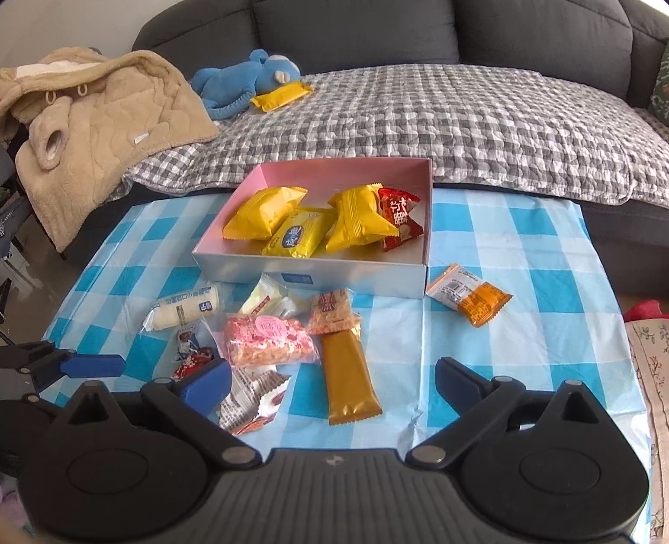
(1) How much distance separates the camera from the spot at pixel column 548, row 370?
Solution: 0.225 m or so.
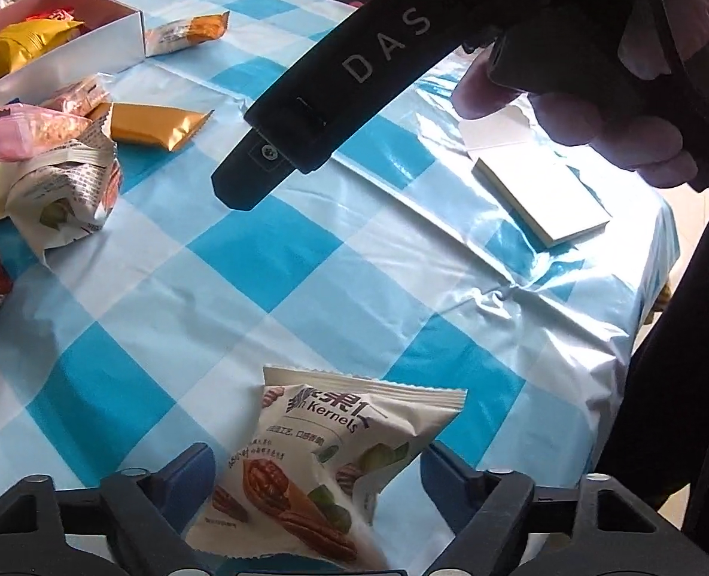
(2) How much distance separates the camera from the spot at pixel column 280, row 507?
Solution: 0.117 m or so.
